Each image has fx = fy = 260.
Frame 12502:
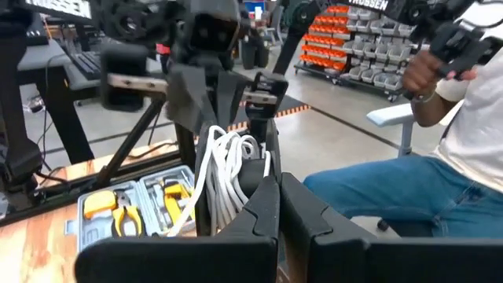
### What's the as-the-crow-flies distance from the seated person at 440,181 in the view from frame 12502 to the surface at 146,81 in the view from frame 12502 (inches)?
29.7

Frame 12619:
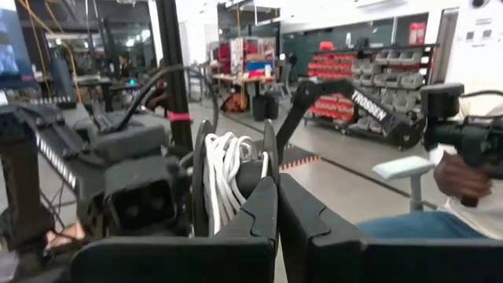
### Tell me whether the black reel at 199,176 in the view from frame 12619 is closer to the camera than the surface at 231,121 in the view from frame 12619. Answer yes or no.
Yes.

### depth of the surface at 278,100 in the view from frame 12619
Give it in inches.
189.7

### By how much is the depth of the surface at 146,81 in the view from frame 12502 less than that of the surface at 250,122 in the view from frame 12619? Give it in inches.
174.5

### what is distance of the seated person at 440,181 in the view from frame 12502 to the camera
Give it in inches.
26.4

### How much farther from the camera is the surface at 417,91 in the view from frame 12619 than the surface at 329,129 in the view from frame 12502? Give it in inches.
16.6

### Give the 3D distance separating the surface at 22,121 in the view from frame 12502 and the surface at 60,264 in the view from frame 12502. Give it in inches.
10.7

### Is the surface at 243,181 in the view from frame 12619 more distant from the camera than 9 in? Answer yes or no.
No.

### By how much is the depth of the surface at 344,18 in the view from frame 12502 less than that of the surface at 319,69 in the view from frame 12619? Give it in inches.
23.2

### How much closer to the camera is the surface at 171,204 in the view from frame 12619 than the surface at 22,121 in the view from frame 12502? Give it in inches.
10.6

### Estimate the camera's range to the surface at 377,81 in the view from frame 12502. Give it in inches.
121.9

